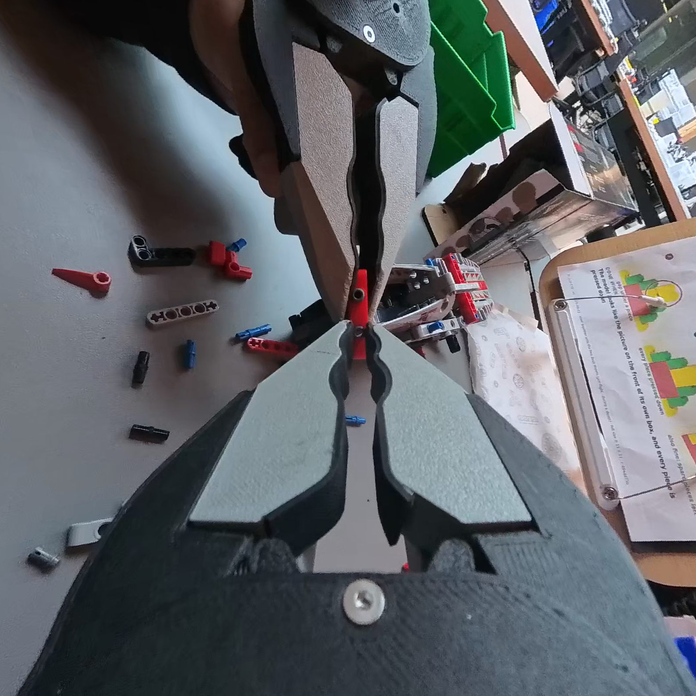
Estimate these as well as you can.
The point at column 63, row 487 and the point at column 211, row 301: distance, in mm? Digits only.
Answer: 113
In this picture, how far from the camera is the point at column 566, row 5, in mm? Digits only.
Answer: 2538
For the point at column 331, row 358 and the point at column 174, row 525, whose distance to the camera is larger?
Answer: point at column 331, row 358
